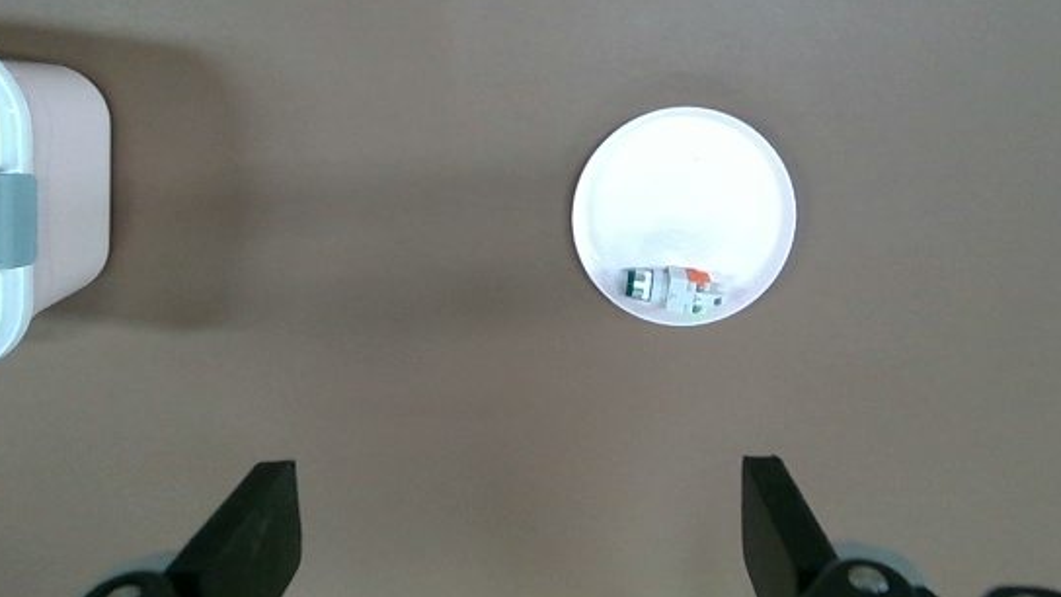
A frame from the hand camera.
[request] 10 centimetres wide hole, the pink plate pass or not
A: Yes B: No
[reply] B: No
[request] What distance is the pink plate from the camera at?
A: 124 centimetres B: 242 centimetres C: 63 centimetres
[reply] C: 63 centimetres
